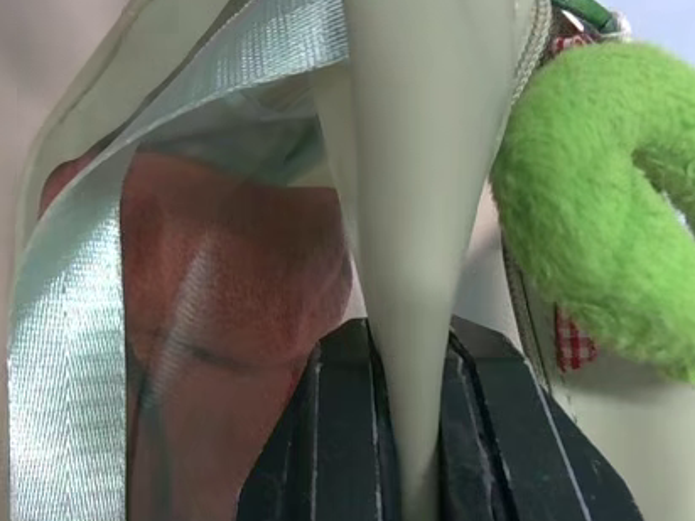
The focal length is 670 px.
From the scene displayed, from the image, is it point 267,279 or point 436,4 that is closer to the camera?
point 436,4

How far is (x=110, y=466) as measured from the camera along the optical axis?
110 mm

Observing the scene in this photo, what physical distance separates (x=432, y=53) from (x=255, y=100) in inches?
1.31

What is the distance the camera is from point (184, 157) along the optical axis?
122 millimetres

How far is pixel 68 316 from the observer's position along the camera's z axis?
115mm

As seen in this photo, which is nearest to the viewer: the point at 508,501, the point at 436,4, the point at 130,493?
the point at 508,501

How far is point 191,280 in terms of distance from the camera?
5.00 inches

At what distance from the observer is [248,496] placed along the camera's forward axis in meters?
0.06

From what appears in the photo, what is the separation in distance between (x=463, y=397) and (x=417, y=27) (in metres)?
0.04

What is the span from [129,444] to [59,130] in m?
0.09

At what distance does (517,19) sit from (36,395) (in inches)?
3.89

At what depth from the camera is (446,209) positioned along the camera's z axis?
75mm

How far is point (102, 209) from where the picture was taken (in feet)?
0.39

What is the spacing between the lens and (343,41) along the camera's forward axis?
84 mm

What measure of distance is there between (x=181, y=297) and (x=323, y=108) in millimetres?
56

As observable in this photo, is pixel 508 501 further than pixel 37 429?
No

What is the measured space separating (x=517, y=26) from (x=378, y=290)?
1.96 inches

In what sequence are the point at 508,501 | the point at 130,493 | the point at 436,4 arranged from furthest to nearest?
the point at 130,493, the point at 436,4, the point at 508,501

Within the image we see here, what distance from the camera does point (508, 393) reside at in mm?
68

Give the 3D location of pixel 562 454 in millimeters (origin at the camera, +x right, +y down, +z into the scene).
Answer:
(21, 19, 63)

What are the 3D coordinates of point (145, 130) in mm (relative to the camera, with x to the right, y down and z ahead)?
(-34, -22, 112)

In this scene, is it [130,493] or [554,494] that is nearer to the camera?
[554,494]

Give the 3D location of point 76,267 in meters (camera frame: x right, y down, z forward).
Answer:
(-0.048, 0.001, 0.116)
